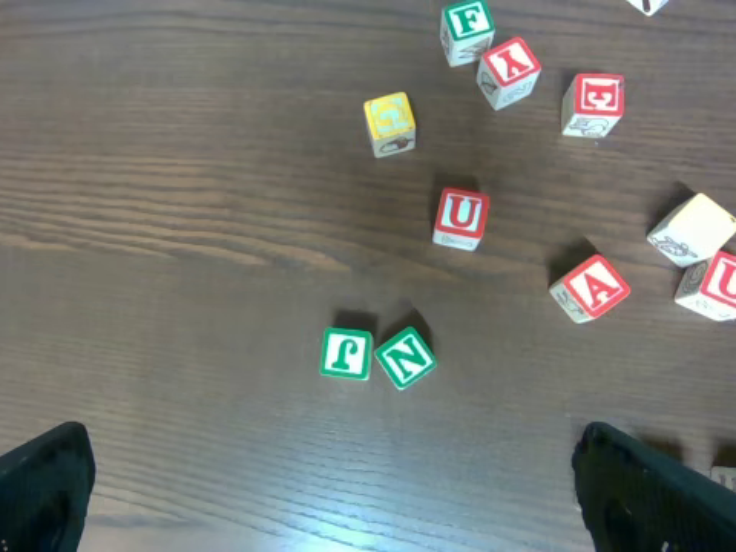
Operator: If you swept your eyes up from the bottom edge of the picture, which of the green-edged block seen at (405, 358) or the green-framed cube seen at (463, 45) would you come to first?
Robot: the green-edged block
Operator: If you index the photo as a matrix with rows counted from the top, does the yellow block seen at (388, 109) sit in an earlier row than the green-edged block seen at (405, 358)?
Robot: yes
